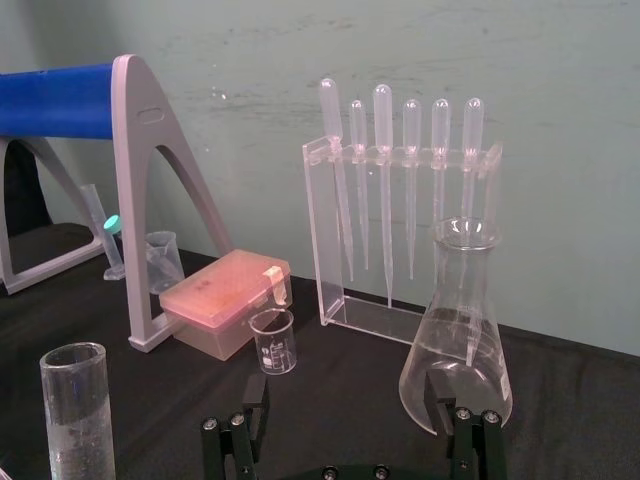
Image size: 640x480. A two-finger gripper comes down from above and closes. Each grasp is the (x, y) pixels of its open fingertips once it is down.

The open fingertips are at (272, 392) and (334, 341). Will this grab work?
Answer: No

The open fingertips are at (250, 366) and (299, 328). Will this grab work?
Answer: Yes

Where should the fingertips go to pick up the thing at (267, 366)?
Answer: [[244, 353], [308, 338]]

